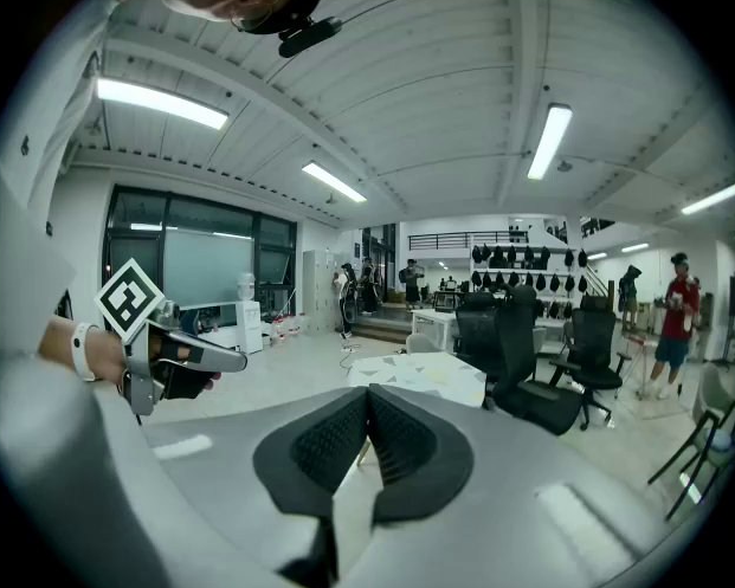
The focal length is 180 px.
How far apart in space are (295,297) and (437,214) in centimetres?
366.5

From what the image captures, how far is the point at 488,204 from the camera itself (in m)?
2.982

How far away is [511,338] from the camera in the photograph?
969 millimetres

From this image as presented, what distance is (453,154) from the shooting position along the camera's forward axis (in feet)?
6.267

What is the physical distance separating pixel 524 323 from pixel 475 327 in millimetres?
679

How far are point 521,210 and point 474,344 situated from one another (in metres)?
3.061

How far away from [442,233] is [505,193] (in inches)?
194.74

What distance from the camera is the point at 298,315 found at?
12.010 ft

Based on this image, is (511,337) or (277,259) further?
(277,259)

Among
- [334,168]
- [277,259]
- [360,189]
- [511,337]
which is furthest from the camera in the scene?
[277,259]

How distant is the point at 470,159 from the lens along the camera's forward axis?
1931 millimetres

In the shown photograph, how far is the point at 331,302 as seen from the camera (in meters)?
4.086

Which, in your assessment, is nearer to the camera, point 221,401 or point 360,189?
point 221,401

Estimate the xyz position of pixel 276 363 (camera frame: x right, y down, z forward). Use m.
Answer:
(-1.339, 1.021, 2.359)

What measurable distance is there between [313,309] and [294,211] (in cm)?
214.2

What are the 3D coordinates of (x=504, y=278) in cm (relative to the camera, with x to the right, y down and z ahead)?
(222.9, -26.0, 248.8)

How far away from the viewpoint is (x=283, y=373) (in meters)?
2.117

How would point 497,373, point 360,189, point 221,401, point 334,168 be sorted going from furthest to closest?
point 360,189 > point 334,168 > point 221,401 > point 497,373

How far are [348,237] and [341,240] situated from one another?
358 millimetres

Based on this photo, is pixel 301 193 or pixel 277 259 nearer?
pixel 301 193

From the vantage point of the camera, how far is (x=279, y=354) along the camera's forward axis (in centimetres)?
269.1

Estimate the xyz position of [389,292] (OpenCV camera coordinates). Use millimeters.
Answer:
(964, -51, 7615)

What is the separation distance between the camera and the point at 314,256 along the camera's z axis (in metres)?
3.612
